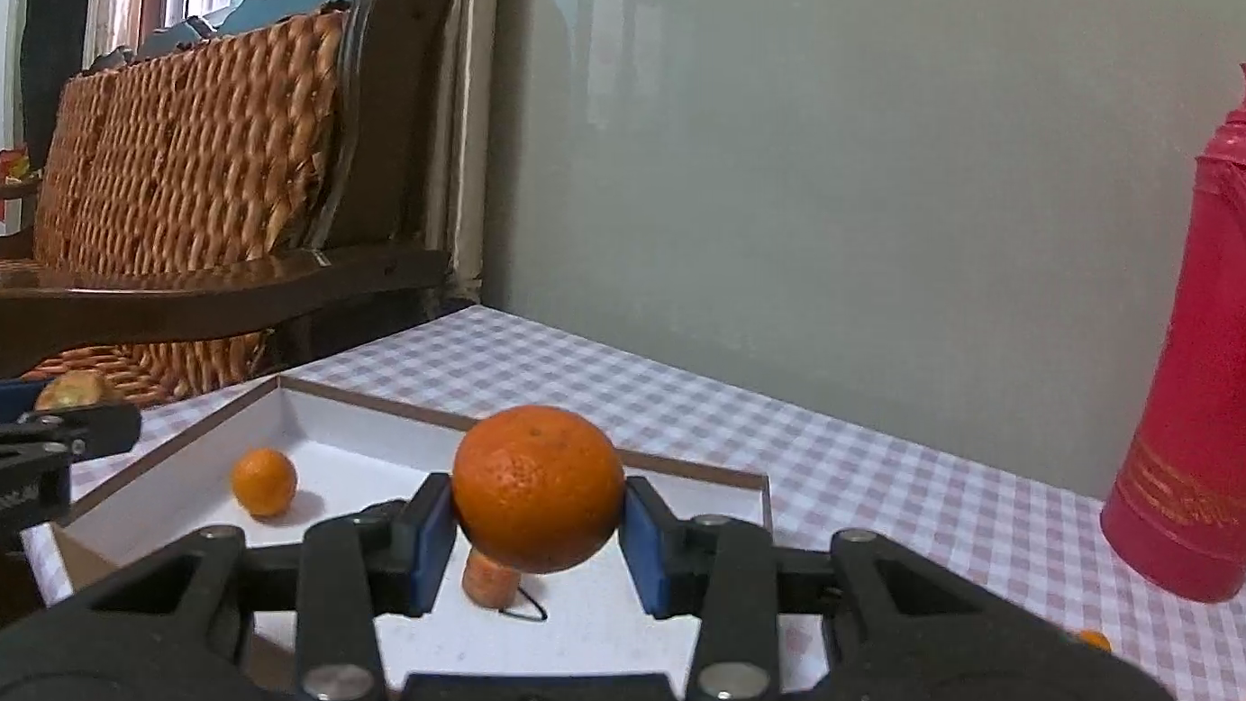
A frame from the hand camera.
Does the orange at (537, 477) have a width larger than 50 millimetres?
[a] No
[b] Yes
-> [a]
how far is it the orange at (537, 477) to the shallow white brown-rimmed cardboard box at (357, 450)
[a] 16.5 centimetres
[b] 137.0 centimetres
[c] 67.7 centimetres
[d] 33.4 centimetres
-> [d]
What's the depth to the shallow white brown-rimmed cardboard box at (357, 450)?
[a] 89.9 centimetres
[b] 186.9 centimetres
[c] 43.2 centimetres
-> [c]
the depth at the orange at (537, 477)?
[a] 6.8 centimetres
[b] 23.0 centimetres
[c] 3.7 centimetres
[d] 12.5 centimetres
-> [d]
